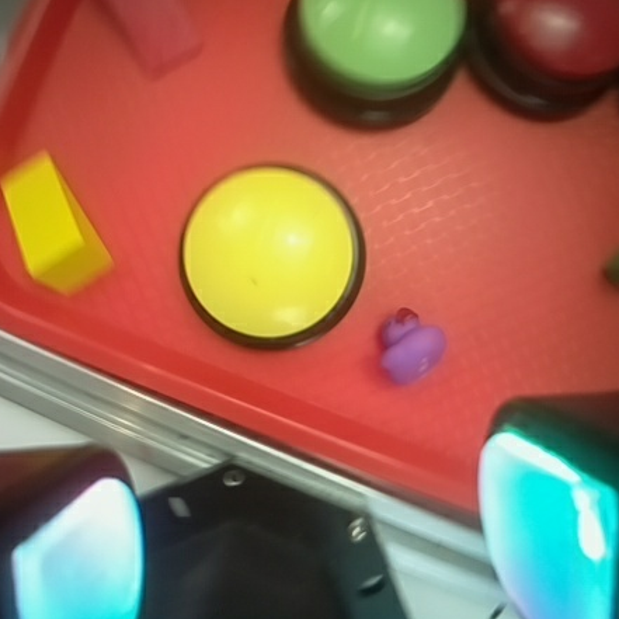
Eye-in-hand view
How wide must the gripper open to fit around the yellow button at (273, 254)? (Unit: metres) Around 0.075m.
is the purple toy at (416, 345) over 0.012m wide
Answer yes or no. Yes.
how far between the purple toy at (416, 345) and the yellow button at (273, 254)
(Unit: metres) Around 0.076m.
